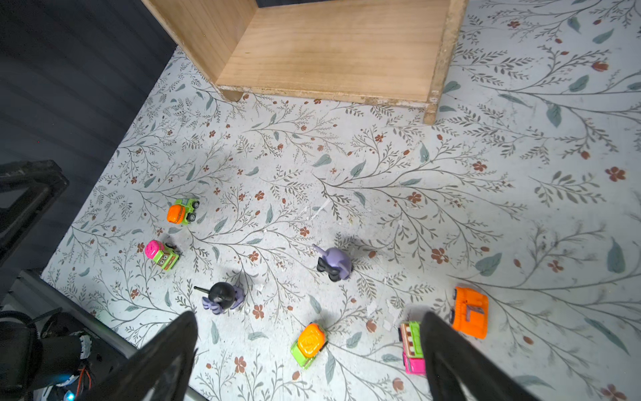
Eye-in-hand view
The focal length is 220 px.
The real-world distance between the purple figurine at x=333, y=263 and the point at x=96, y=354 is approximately 0.425 m.
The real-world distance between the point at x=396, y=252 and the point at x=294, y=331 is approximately 0.165 m.
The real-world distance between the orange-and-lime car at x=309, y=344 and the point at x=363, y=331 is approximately 0.068 m.
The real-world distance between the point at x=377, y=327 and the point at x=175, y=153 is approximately 0.499 m.
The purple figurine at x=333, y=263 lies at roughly 0.261 m from the camera.
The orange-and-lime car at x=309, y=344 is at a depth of 0.253 m.
